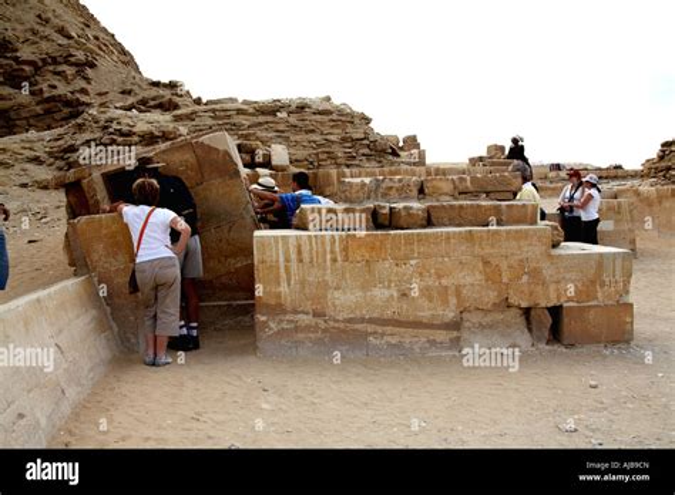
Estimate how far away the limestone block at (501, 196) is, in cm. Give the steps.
Endpoints: (486, 196), (515, 196)
Physical size ~ 32.4 cm
Size in the image = 515 - 486 = 29 px
Focal length ~ 600 px
Distance = focal length * physical size / size in the image = 600 * 32.4 / 29 = 670.3 cm
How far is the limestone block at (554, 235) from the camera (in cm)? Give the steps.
Endpoints: (544, 220), (557, 247)
Physical size ~ 27.2 cm
Size in the image = sqrt((557 - 544)**2 + (247 - 220)**2) = 30 px
Distance = focal length * physical size / size in the image = 600 * 27.2 / 30 = 544.0 cm
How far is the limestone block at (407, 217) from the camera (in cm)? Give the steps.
Endpoints: (390, 216), (428, 216)
Physical size ~ 34.0 cm
Size in the image = 428 - 390 = 38 px
Distance = focal length * physical size / size in the image = 600 * 34.0 / 38 = 536.8 cm
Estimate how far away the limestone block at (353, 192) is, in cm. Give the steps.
Endpoints: (337, 188), (375, 188)
Physical size ~ 40.4 cm
Size in the image = 375 - 337 = 38 px
Distance = focal length * physical size / size in the image = 600 * 40.4 / 38 = 637.9 cm
